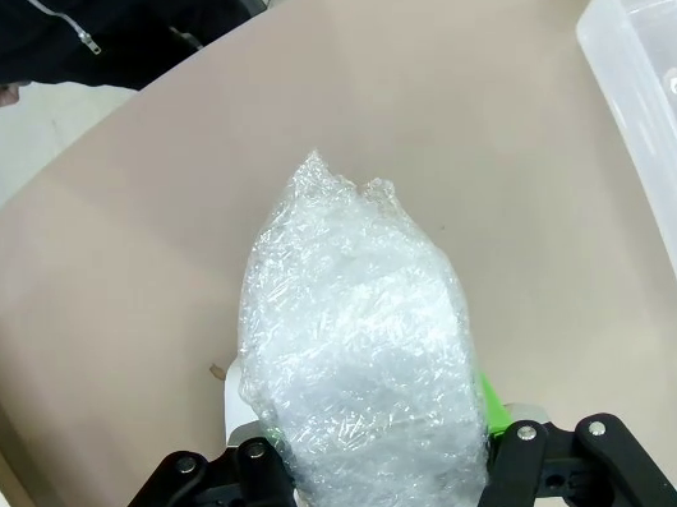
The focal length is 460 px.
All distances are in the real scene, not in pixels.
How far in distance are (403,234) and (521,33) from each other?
1.035 ft

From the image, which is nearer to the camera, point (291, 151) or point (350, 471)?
point (350, 471)

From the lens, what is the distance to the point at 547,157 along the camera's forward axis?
1.103 feet

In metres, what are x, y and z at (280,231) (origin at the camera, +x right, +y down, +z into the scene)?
(-0.013, -0.005, 0.103)

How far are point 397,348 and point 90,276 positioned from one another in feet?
1.20

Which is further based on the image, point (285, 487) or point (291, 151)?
point (291, 151)

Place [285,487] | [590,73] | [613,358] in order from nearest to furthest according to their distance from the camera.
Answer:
[285,487], [590,73], [613,358]

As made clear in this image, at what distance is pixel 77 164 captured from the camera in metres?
0.37

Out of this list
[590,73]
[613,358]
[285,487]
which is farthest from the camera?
[613,358]

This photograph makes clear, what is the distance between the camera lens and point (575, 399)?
0.35 meters

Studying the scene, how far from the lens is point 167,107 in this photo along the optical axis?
13.97 inches

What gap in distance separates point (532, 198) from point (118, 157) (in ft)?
1.13

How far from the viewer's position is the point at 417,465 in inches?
3.88

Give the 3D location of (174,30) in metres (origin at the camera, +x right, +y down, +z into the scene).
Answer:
(-0.199, -0.268, 0.489)

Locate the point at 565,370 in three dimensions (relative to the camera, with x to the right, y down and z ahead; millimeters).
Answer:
(192, 100, 352)

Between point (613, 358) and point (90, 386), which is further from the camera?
point (90, 386)

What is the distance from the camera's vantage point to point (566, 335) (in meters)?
0.35

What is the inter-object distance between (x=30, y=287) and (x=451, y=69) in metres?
0.43

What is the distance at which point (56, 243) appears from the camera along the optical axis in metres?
0.38

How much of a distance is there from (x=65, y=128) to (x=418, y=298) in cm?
152.3

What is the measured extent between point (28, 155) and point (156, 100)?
1.30m

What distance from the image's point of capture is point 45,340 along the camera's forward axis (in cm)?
38.6

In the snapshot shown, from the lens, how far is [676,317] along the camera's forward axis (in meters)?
0.34
